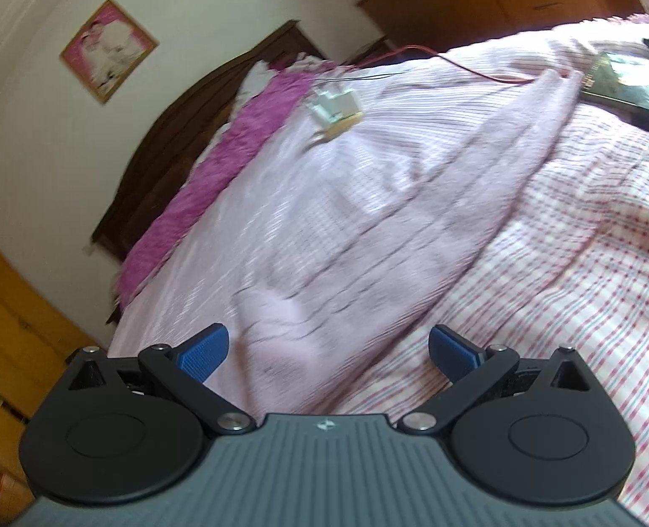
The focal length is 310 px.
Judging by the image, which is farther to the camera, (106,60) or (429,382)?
(106,60)

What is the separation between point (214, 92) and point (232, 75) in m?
0.163

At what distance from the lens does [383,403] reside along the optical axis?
14.6 cm

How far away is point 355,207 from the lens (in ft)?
1.041

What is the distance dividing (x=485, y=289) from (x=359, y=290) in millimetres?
98

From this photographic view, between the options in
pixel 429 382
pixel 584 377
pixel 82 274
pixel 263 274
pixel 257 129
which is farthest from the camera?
pixel 82 274

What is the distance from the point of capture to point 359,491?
4.2 centimetres

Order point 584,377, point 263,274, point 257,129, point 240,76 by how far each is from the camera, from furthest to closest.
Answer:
point 240,76, point 257,129, point 263,274, point 584,377

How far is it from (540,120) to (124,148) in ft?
7.808

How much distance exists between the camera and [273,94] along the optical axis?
1.565 meters

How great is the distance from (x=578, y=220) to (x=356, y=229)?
19.2 cm

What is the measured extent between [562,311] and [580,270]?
2.5 centimetres

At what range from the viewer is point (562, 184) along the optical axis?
0.147m

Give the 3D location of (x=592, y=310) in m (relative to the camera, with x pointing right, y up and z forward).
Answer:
(0.115, -0.021, 0.098)

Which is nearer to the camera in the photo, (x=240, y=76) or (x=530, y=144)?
(x=530, y=144)

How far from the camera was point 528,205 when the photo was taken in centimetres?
16.1

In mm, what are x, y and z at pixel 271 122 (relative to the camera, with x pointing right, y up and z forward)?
(-275, 717, 1477)

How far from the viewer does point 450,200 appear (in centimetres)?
22.4

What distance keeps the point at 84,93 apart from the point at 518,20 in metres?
2.678

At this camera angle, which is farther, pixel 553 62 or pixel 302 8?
pixel 302 8

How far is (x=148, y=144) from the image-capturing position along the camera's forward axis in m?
1.806

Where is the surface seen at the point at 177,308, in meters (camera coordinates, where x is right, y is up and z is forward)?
(-0.302, -0.095, 0.596)

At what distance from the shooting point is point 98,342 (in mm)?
2332
